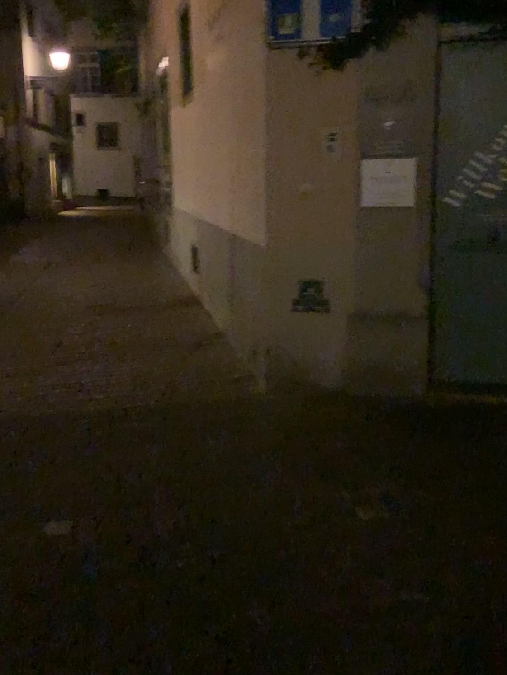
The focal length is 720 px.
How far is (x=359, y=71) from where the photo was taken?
4.07m

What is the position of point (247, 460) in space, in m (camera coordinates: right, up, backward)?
(-0.03, -0.59, -3.54)

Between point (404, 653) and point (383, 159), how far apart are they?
2.75 metres

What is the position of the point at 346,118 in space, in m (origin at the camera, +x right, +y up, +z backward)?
(0.56, 1.32, -4.28)

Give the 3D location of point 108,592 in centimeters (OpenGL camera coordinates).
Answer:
(-49, -86, -252)

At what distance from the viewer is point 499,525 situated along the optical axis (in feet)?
9.37

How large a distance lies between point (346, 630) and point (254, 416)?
6.25 feet

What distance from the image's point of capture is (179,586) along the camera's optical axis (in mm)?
2553

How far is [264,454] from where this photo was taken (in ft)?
11.9

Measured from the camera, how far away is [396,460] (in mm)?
3461

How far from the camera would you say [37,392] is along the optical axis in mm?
4676

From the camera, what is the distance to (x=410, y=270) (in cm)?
419

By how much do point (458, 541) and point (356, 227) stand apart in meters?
2.08

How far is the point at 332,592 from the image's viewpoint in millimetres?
2475

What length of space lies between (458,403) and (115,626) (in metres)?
2.47

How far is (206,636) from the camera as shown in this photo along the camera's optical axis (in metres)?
2.28

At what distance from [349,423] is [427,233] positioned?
46.6 inches
